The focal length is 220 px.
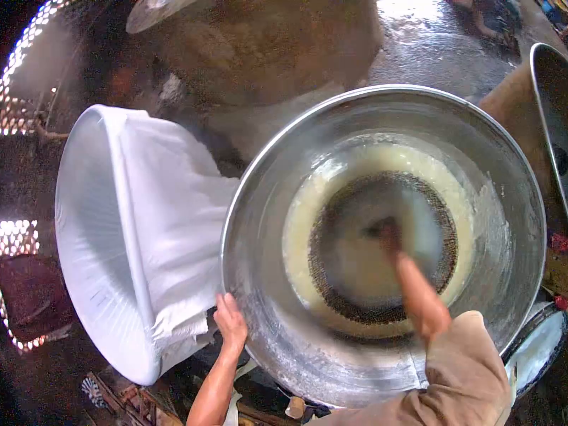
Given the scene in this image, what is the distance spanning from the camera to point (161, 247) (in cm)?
37.0

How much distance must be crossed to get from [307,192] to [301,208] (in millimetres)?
64

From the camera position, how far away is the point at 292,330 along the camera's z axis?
24.41 inches

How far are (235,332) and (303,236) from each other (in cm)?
45.1

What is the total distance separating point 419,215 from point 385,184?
0.174 meters

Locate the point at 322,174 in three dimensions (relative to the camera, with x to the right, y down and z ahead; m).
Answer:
(0.136, -0.137, 0.764)

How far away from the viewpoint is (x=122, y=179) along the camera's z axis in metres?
0.320

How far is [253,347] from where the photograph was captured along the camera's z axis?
0.450 m

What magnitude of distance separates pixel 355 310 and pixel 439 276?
336 mm

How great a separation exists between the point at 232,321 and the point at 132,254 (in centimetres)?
24.4

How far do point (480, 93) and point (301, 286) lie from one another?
1.496 meters

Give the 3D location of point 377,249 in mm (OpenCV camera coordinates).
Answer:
(317, 127, 696)

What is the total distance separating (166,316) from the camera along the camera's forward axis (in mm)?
355

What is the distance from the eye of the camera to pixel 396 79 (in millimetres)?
944

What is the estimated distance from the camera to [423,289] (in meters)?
0.370

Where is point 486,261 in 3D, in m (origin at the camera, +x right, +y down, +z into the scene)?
(0.662, 0.160, 0.475)

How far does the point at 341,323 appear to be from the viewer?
2.282ft

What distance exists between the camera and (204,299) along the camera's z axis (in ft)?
1.523
